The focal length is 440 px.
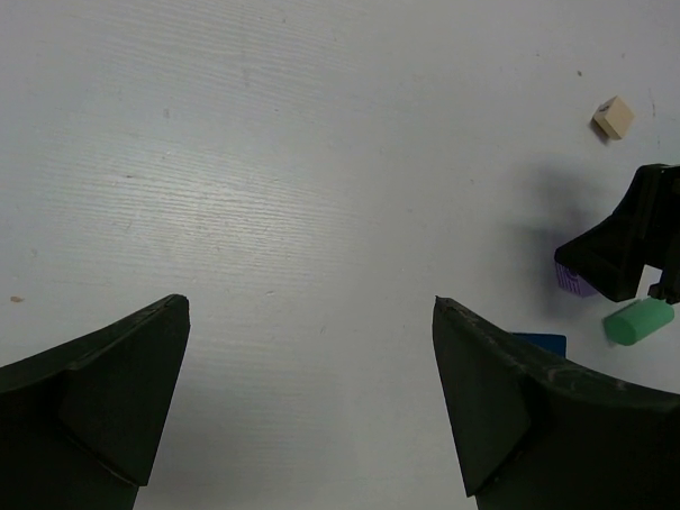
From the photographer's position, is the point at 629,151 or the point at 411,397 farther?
the point at 629,151

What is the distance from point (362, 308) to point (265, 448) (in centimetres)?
12.3

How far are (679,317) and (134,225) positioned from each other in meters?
0.54

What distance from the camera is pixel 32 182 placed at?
0.875ft

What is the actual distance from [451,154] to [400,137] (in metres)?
0.05

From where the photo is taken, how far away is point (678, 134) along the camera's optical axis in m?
0.51

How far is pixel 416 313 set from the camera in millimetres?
361

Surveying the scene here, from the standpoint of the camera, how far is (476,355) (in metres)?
0.11

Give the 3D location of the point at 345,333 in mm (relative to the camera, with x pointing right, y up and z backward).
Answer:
(4, -59, -337)

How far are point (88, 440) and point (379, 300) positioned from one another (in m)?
0.28

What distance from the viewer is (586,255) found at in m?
0.37

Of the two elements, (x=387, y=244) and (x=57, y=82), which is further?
(x=387, y=244)

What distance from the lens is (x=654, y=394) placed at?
0.230 ft

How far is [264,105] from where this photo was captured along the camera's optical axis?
32.8 cm

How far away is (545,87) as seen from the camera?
43.8 cm

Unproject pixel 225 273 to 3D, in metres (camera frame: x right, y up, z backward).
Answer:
(-0.080, -0.013, -0.307)

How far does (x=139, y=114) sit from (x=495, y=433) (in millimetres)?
294

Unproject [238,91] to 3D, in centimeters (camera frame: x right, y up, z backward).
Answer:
(-7.4, 12.0, -32.2)

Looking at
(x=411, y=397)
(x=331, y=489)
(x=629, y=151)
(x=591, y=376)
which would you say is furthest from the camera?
(x=629, y=151)

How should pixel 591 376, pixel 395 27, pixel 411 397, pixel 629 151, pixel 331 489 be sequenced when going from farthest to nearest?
pixel 629 151 → pixel 395 27 → pixel 411 397 → pixel 331 489 → pixel 591 376

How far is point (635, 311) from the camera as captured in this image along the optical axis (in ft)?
1.41

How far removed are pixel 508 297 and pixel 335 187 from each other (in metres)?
0.19

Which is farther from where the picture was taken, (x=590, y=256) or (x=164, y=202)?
(x=590, y=256)
